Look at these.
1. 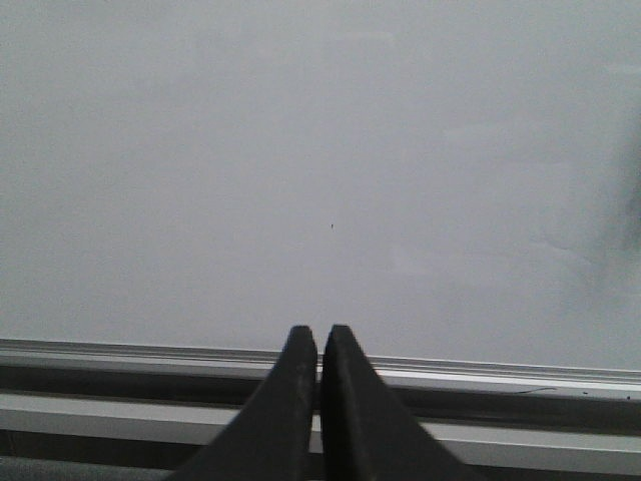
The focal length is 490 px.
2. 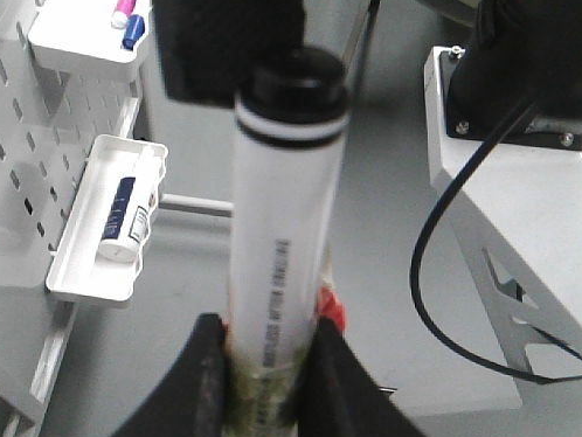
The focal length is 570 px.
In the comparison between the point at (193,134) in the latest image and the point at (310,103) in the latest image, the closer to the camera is the point at (310,103) in the latest image.
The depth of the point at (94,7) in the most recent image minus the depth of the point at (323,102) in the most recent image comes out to 41.9 centimeters.
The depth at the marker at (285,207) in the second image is 8.0 centimeters.
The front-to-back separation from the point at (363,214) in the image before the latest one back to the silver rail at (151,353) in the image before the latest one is 4.4 centimeters.
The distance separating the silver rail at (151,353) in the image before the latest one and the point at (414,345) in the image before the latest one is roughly 16.2 centimeters.
